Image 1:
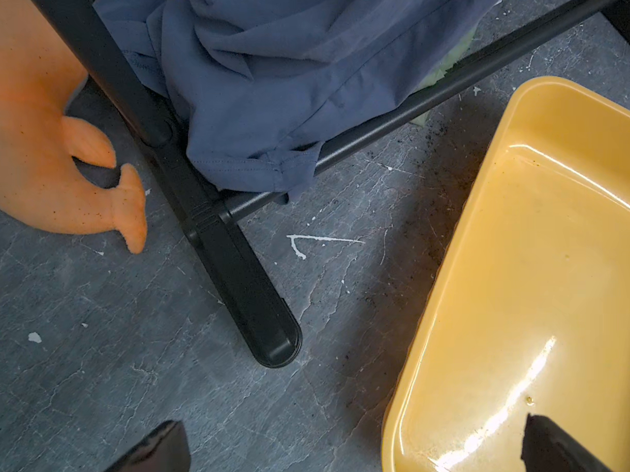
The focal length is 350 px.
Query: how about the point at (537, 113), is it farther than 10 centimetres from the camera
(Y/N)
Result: Y
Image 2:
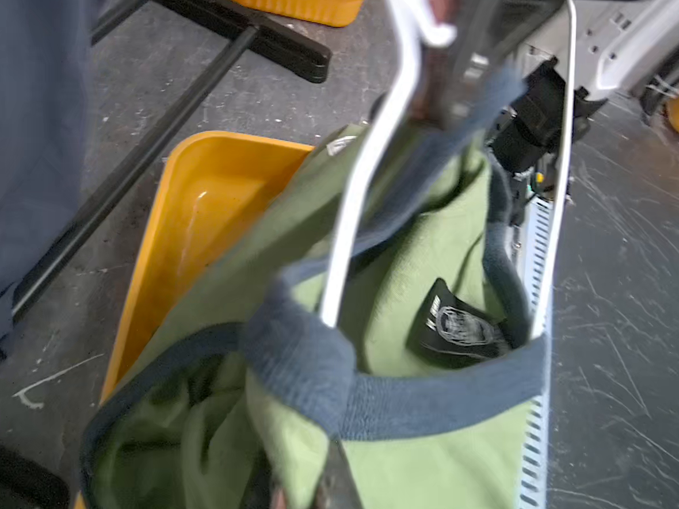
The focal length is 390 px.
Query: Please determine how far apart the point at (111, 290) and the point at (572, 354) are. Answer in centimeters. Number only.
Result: 50.3
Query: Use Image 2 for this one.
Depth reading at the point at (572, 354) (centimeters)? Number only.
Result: 48.0
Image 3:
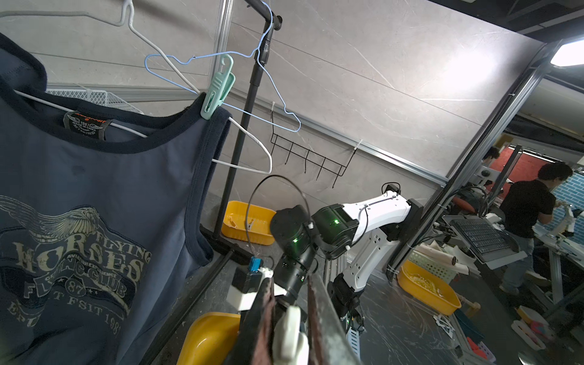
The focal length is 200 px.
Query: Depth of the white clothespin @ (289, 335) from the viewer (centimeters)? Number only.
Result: 6.6
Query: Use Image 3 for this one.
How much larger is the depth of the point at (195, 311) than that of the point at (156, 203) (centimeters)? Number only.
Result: 25.8
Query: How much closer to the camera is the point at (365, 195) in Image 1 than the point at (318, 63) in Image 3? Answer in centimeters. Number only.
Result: 44.3
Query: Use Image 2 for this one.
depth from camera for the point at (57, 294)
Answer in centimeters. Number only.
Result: 33.4
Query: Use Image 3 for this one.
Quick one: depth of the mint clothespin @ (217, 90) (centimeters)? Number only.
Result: 23.2
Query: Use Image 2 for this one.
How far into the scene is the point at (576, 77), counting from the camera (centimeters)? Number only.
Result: 42.9
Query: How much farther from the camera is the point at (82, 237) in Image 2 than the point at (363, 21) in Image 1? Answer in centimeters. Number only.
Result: 16.2
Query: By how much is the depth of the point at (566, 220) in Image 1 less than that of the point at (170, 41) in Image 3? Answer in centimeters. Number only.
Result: 30.9
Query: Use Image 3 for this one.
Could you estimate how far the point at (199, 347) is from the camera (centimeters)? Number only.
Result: 48.0
